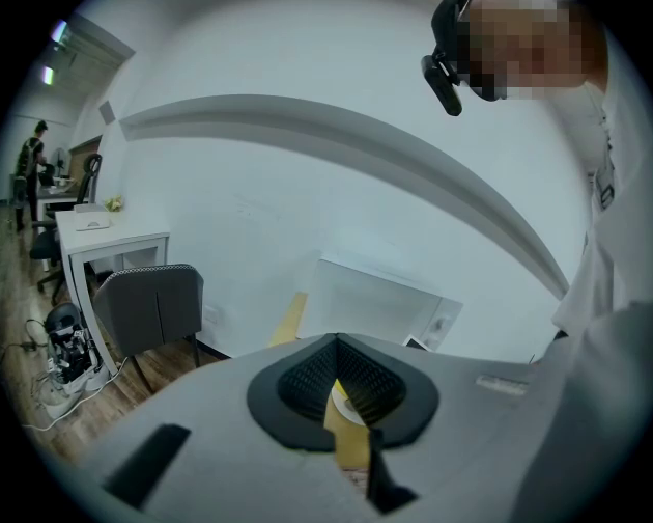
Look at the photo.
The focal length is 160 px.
<question>Depth check: is the point at column 432, row 238 in front of the point at column 289, row 320 from the camera's point of view? (Y/N)</question>
<answer>N.</answer>
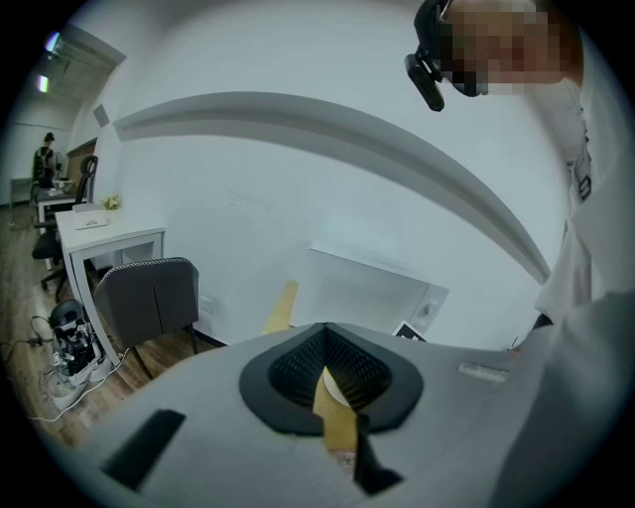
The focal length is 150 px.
<question>Depth check: is the point at column 344, row 204 in front of the point at column 396, row 304 from the camera's point of view? (Y/N)</question>
<answer>N.</answer>
